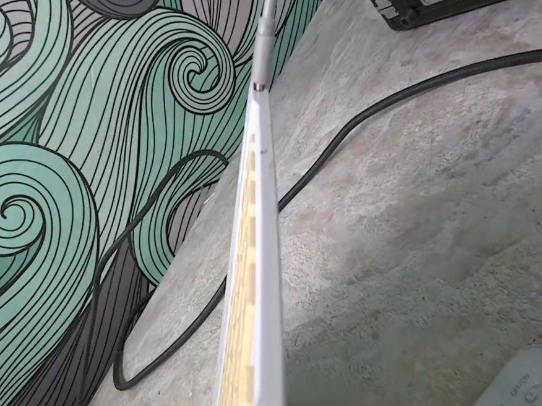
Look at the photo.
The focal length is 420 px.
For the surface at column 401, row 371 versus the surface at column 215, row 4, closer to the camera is the surface at column 401, row 371.
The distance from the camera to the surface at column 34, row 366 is 49.5 cm.
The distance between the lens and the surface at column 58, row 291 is 50.8 cm.
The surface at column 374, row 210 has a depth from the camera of 31.5 cm.
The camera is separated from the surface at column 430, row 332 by 22.9 cm.
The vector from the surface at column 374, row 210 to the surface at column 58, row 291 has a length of 40.9 cm.
